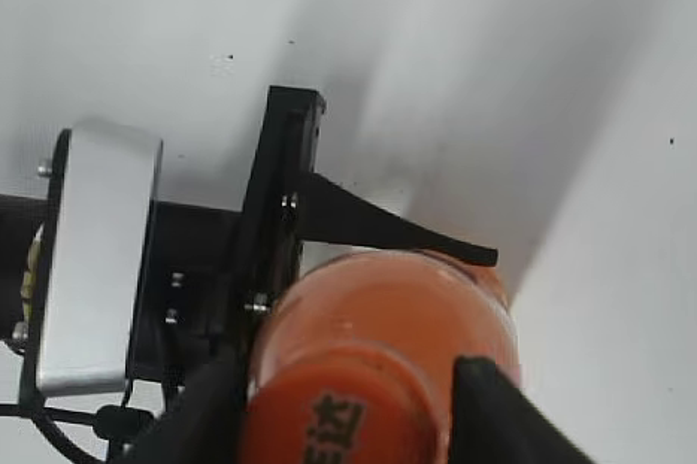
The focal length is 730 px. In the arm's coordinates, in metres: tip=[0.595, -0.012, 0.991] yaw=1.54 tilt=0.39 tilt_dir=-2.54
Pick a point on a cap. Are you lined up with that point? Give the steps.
Cap: at (341, 449)
Going straight down, the gripper lands at: (349, 418)
Error right in the image: about 0.003 m
Error up in the image: about 0.000 m
Image right, in the arm's axes = (cos(yaw), sin(yaw)) = (cos(1.54), sin(1.54)) = (0.031, 1.000)
Image up, in the arm's axes = (-sin(yaw), cos(yaw)) = (-1.000, 0.031)
Move = error right * image right + error up * image up = 0.003 * (0.031, 1.000) + 0.000 * (-1.000, 0.031) = (0.000, 0.003) m
Goal = tip + move = (0.595, -0.012) + (0.000, 0.003) = (0.595, -0.009) m
Distance to move = sqrt(0.000^2 + 0.003^2) = 0.003 m
Lined up (within 0.02 m)? 0.003 < 0.02, so yes
